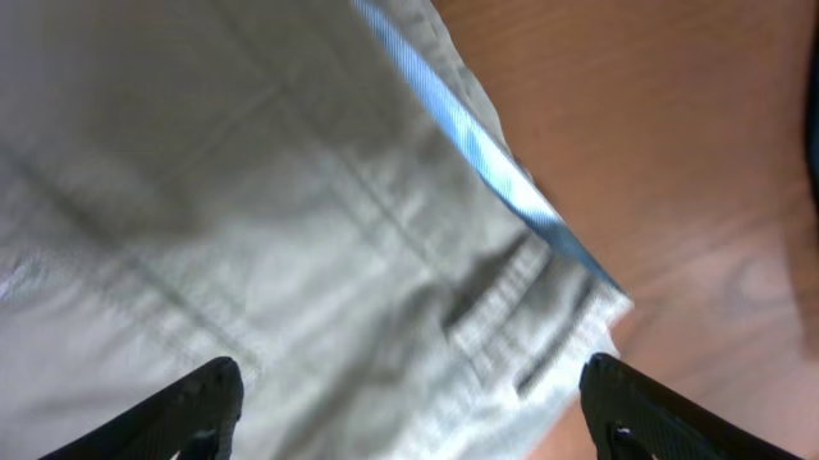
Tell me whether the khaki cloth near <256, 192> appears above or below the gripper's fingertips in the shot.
Above.
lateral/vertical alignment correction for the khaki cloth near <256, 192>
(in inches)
left by 2.3; up by 0.6
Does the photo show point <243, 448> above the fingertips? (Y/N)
N.
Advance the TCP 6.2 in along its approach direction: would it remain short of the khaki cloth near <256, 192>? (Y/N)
N.
